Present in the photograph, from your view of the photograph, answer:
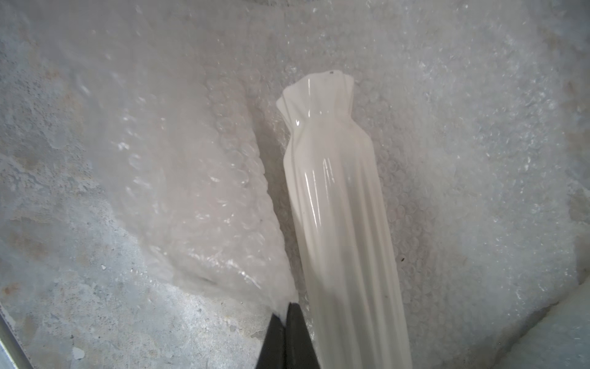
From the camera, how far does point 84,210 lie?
0.141 meters

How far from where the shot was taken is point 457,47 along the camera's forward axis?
0.206 meters

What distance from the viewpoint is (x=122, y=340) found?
14.2 cm

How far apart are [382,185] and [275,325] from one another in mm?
147

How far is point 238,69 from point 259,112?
0.118 ft

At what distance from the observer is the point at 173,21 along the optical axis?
0.514ft

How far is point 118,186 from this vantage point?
0.144m

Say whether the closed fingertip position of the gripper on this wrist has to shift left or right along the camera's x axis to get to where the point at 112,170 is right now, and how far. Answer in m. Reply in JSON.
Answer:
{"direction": "left", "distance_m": 0.123}

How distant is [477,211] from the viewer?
0.661 ft

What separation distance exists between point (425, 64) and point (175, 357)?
0.314 meters

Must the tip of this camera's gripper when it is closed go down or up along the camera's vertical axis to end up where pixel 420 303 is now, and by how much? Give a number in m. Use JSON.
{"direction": "down", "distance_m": 0.042}

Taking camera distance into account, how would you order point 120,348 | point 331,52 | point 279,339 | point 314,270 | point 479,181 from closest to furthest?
point 279,339 < point 314,270 < point 120,348 < point 331,52 < point 479,181

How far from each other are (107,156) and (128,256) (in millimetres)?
67

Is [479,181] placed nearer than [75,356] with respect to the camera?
No

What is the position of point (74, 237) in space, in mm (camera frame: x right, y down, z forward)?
(-143, 28, 139)

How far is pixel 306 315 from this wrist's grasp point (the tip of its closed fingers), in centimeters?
7.9

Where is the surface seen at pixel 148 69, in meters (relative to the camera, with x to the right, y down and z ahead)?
(-0.102, -0.084, 0.151)

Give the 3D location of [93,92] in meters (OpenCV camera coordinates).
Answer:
(-0.135, -0.066, 0.145)

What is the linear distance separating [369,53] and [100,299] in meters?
0.278

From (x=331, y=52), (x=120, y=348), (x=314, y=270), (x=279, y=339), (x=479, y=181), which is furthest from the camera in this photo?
(x=479, y=181)

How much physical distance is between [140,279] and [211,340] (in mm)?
65

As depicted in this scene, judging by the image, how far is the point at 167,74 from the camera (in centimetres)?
15.4

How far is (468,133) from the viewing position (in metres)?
0.204

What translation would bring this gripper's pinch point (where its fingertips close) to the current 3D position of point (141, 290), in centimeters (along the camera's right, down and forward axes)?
(-10.3, 1.3, 5.0)

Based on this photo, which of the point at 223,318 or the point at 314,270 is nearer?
the point at 314,270

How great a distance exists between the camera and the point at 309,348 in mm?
67
